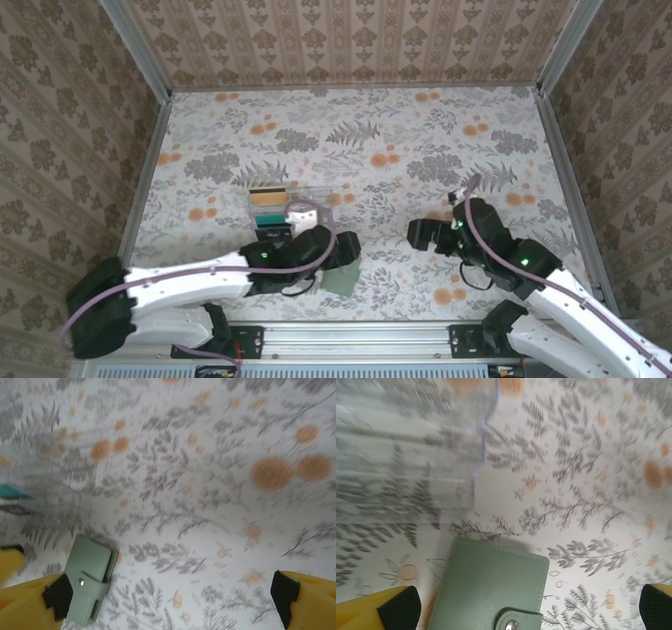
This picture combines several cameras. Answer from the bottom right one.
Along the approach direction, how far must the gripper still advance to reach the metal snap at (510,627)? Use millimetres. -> 35 mm more.
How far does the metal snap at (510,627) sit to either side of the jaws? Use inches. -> 0.5 in left to line up with the metal snap at (510,627).
